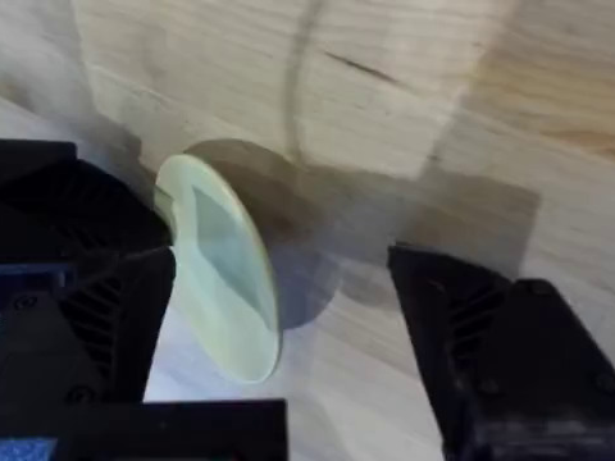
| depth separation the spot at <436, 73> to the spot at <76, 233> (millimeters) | 38 |
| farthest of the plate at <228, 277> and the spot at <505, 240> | plate at <228, 277> |
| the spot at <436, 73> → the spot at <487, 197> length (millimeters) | 52 |
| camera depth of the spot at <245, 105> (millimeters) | 207 |
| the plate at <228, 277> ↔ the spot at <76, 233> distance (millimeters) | 73 |
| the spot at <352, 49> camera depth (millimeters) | 179 |
